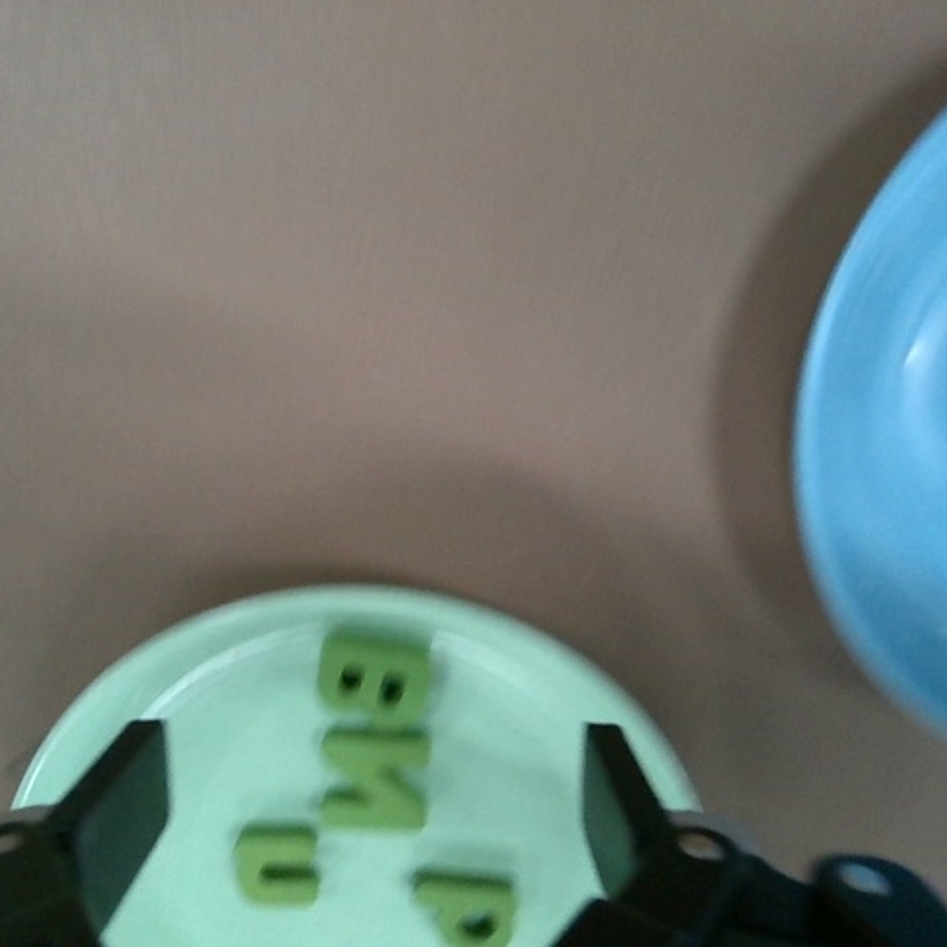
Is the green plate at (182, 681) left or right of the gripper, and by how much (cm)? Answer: left 5.8
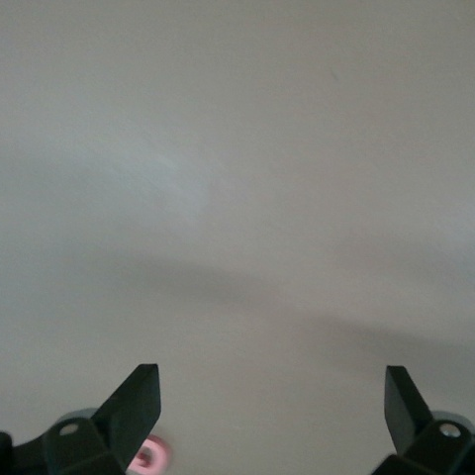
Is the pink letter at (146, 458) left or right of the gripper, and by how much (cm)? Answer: left 12.0
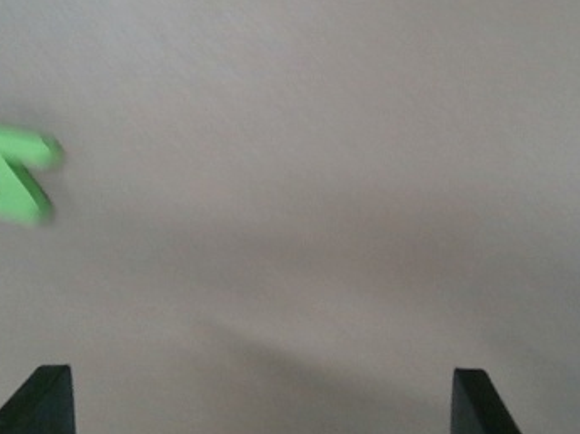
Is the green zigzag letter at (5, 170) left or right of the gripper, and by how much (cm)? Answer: left 9.4
